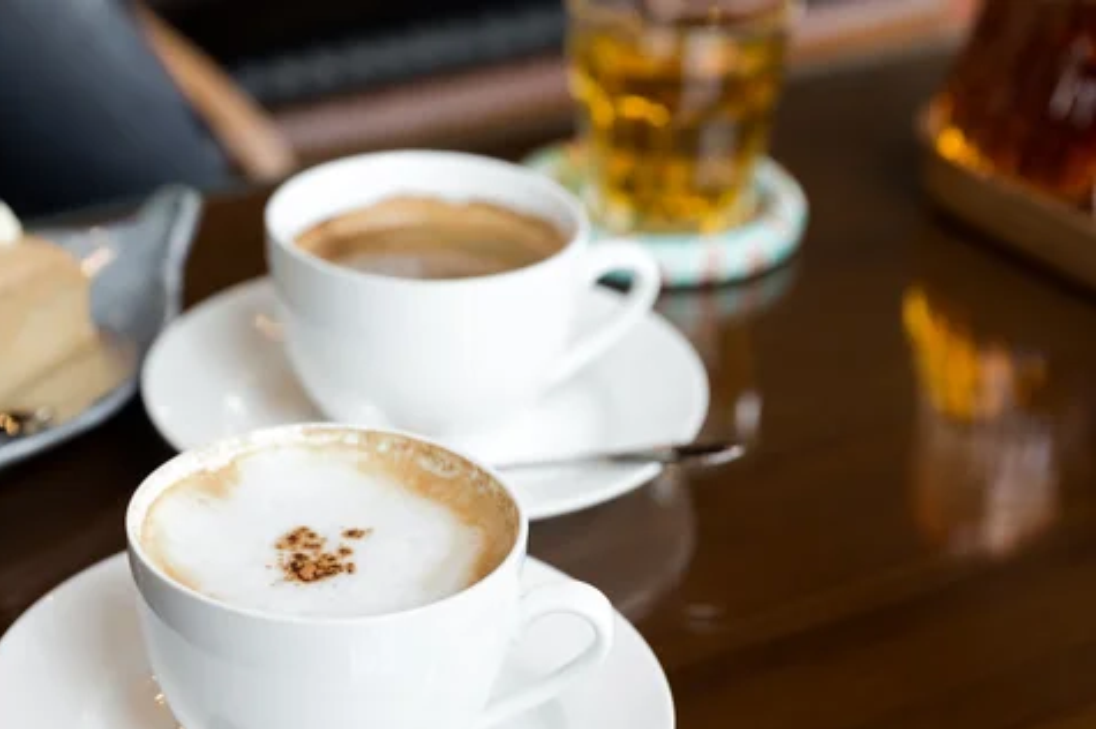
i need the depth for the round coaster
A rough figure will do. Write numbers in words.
thirty-two inches

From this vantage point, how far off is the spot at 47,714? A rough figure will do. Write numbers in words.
twenty-two inches

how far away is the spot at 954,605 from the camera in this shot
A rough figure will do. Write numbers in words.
twenty-five inches

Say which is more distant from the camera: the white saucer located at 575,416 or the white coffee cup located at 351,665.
the white saucer

